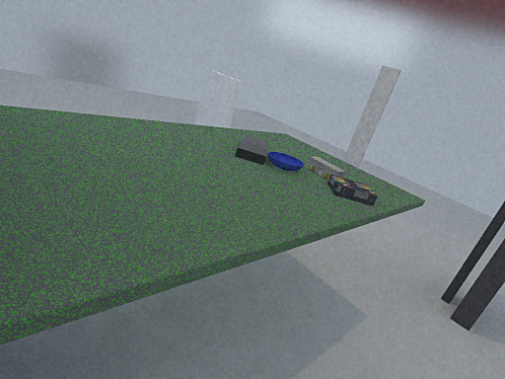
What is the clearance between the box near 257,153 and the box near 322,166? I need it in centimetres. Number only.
17.2

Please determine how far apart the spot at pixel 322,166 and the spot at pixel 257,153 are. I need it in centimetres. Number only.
27.4

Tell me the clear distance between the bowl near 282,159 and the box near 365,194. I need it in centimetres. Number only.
10.6

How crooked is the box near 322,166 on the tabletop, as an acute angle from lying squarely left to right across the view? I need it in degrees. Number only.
52

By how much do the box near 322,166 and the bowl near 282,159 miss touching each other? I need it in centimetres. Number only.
6.8

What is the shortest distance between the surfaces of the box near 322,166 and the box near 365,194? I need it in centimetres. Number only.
2.6

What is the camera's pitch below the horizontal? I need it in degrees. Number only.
21

